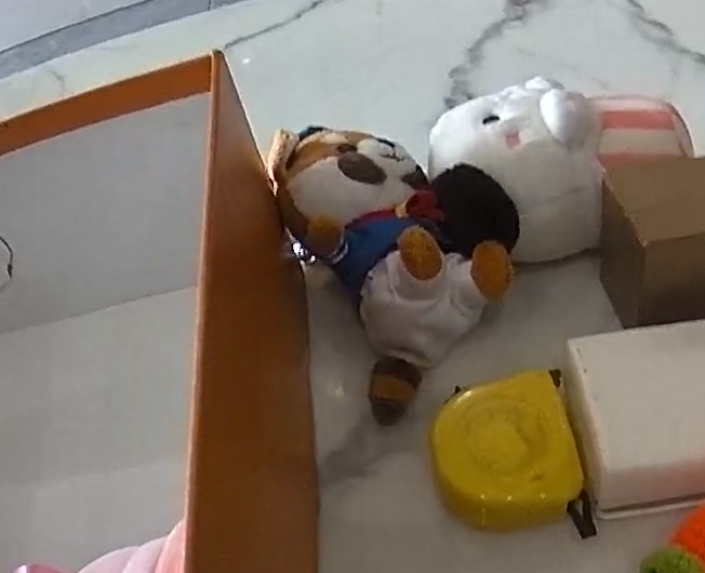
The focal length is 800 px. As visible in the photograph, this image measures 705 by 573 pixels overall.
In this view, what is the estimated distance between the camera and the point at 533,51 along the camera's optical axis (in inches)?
18.41

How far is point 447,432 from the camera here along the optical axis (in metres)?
0.268

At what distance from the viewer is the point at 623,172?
29.0cm

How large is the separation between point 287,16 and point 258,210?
0.325m

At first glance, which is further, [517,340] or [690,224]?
[517,340]

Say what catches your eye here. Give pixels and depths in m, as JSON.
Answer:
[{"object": "orange-rimmed white storage box", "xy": [250, 415], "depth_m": 0.190}]

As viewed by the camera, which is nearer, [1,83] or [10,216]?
[10,216]

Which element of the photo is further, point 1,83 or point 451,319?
point 1,83

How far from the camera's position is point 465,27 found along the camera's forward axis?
0.501 metres

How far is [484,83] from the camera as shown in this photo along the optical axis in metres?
0.450

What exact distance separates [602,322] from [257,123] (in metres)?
0.240

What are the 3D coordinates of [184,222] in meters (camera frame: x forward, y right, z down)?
(0.340, -0.070, -0.028)

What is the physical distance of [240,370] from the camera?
0.190 m

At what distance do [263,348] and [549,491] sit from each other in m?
0.104

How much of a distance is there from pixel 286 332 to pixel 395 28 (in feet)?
0.997

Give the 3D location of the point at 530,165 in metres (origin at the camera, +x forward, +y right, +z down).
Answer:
(0.301, 0.067, -0.047)

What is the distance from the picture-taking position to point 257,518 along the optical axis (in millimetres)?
176

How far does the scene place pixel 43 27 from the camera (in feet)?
5.596
